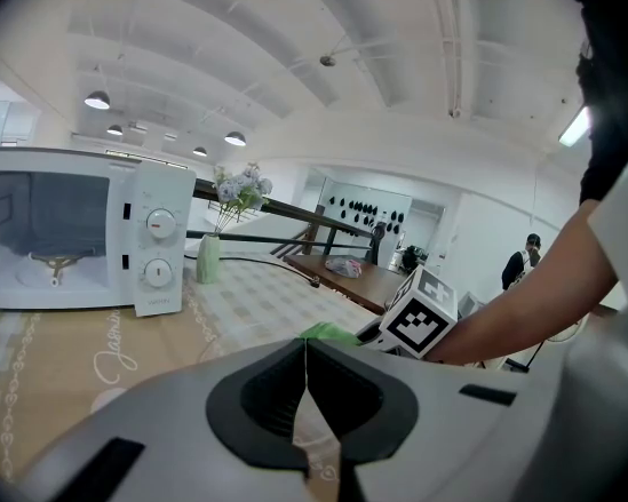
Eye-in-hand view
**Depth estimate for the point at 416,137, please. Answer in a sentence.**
In camera coordinates, the point at 416,137 has a depth of 248.5 centimeters.

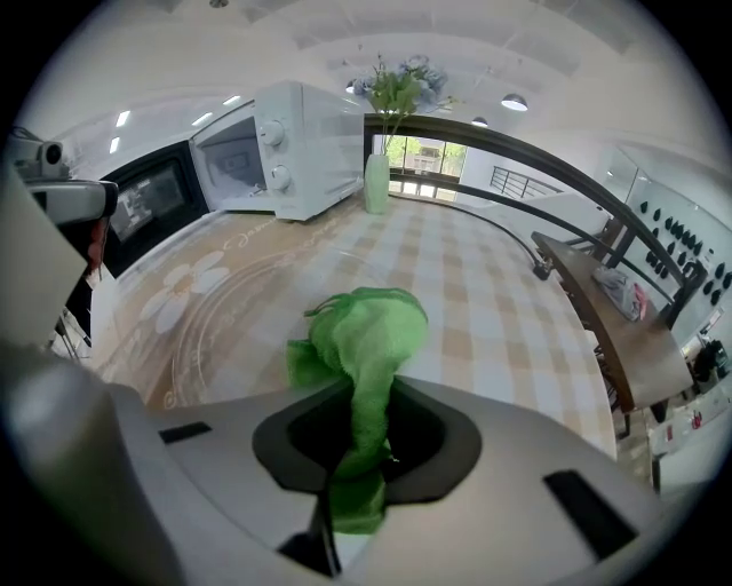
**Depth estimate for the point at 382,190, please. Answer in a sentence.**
In camera coordinates, the point at 382,190 has a depth of 33.6 centimeters.

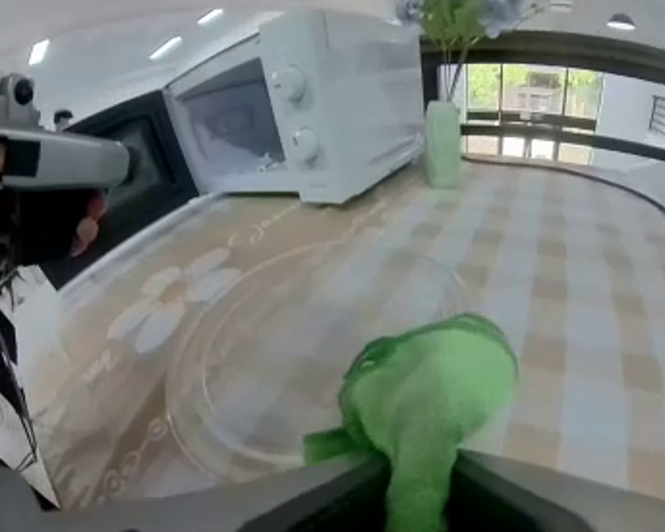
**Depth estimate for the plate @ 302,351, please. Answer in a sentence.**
In camera coordinates, the plate @ 302,351 has a depth of 21.8 centimeters.

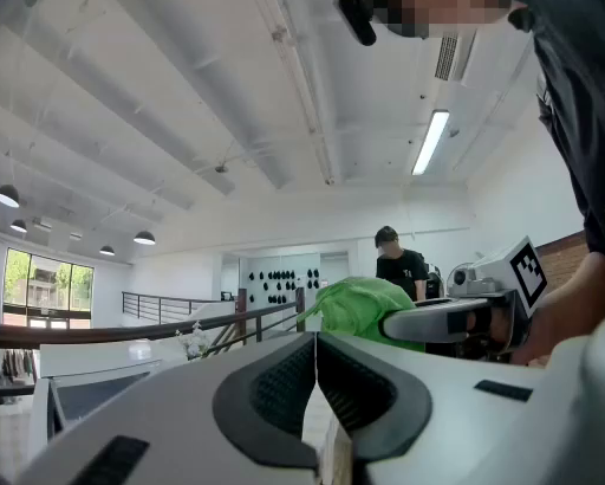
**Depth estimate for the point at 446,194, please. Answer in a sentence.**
In camera coordinates, the point at 446,194 has a depth of 307.8 centimeters.

